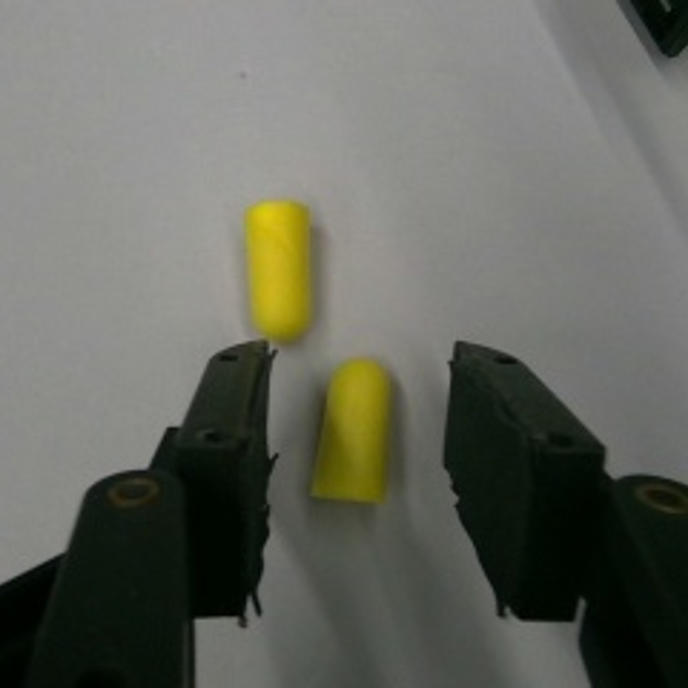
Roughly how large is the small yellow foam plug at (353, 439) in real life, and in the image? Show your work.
True span ≈ 2.3 cm
Opposite edges: (347, 500), (361, 360)
Span in pixels = √((361 − 347)² + (500 − 360)²) = 141 px
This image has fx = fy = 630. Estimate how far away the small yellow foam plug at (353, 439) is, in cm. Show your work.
Depth = focal length × true span ÷ span in pixels = 630 × 2.3 ÷ 141 = 10.3 cm
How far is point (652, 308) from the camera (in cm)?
11.5
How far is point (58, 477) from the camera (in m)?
0.116
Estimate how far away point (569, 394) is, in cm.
11.3
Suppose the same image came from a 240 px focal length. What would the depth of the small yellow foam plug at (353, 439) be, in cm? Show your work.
Depth = focal length × true span ÷ span in pixels = 240 × 2.3 ÷ 141 = 3.9 cm
